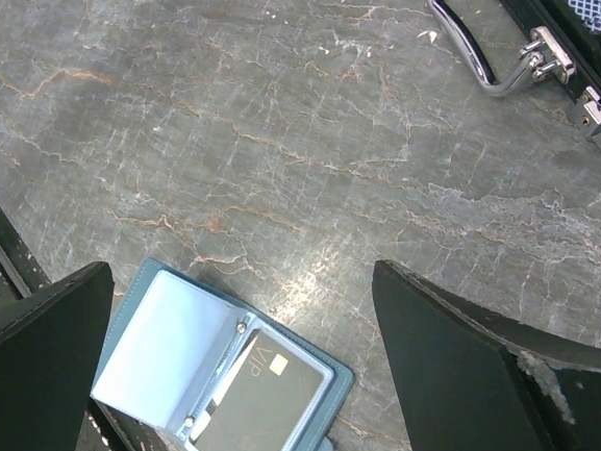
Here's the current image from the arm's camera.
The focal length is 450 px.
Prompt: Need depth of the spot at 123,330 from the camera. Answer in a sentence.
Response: I'd say 0.280 metres.

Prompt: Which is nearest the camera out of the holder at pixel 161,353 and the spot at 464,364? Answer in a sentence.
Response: The spot at 464,364 is closer.

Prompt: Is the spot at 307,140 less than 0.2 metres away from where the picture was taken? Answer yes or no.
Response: no

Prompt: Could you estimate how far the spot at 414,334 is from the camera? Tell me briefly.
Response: Depth: 0.119 metres.

